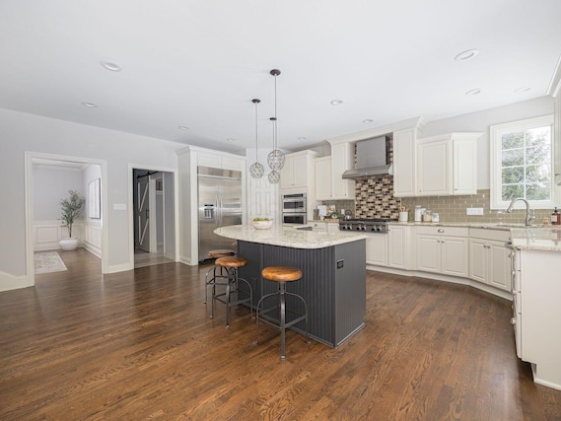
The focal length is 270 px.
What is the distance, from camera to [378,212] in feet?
17.2

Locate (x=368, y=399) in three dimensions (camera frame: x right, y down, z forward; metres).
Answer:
(0.53, 1.15, 1.64)

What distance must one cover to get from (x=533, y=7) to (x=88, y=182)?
9.40 meters

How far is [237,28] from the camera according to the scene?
2196mm

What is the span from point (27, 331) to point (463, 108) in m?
6.01

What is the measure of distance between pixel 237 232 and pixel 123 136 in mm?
3502

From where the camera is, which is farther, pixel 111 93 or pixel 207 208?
pixel 207 208

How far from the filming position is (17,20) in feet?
6.58

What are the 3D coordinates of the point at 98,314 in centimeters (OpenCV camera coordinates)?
(-203, 115, 292)

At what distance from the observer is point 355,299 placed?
8.23ft

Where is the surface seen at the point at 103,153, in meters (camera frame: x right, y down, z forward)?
(-3.18, -1.02, 4.70)

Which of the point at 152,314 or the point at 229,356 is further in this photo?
the point at 152,314

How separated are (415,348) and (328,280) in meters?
0.88

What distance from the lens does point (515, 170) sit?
13.3ft

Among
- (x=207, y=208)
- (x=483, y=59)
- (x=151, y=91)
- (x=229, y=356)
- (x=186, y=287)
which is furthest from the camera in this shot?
(x=207, y=208)

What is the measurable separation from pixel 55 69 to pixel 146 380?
10.2 ft

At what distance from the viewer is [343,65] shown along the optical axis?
9.22 ft

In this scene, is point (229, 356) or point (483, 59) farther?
point (483, 59)

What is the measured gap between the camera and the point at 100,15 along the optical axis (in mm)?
1987

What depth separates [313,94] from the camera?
3.50 m

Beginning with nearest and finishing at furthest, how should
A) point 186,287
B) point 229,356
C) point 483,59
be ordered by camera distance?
1. point 229,356
2. point 483,59
3. point 186,287

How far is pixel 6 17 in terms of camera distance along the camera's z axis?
197 centimetres

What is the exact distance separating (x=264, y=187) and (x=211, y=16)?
4.49 metres
